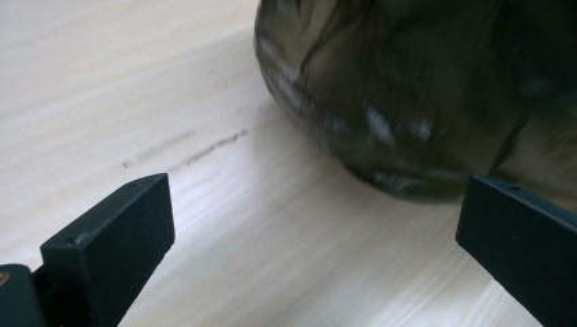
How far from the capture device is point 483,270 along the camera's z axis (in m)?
0.21

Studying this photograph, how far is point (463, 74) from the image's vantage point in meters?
0.12

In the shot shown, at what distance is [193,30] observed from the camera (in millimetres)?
327

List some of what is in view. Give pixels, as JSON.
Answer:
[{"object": "bag", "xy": [421, 87]}]

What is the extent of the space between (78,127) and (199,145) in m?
0.10

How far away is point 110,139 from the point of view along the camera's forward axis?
0.24m

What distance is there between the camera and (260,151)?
0.25 m

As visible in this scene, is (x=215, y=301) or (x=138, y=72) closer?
(x=215, y=301)

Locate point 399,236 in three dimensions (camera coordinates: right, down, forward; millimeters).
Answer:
(83, 54, 221)

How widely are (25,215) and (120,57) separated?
0.17m

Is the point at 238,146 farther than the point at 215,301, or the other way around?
the point at 238,146

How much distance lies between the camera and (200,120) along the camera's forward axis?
0.855 ft

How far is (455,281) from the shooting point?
20.7 cm

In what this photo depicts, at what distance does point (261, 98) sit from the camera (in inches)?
11.08

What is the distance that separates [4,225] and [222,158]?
5.98 inches

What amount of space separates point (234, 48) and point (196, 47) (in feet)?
0.13

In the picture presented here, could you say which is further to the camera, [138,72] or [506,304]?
[138,72]

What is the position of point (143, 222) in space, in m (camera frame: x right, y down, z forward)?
(-0.036, 0.015, 0.073)
